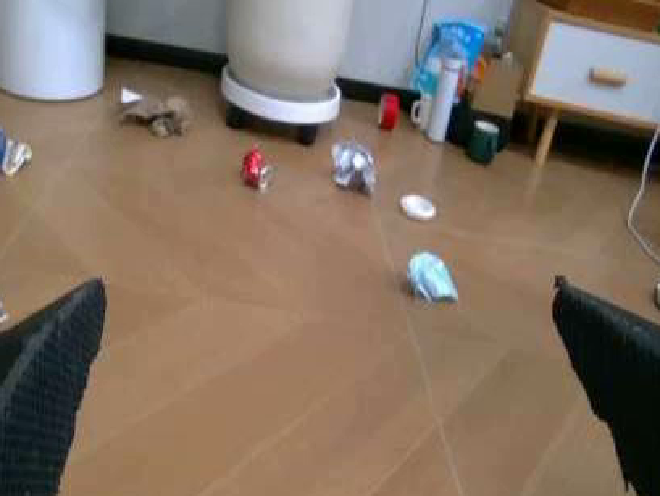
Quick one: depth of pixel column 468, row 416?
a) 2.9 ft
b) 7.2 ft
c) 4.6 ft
a
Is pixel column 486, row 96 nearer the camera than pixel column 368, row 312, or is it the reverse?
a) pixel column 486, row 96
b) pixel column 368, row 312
b
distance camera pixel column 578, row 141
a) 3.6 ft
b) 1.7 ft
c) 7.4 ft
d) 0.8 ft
c
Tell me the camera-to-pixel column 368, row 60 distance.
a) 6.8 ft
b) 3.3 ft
a
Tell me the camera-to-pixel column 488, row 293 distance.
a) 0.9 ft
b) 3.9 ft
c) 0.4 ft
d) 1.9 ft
b
